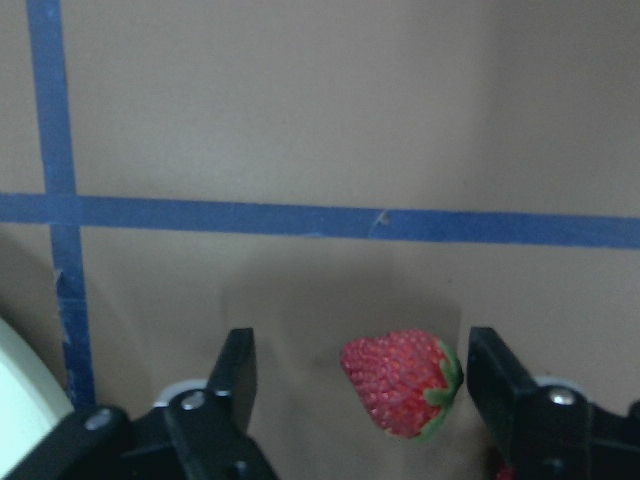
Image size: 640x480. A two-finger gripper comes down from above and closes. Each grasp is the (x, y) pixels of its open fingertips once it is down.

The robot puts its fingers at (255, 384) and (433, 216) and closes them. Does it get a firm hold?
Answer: No

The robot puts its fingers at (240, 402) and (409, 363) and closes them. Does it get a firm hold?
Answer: No

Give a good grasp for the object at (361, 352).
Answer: [[312, 375], [490, 342]]

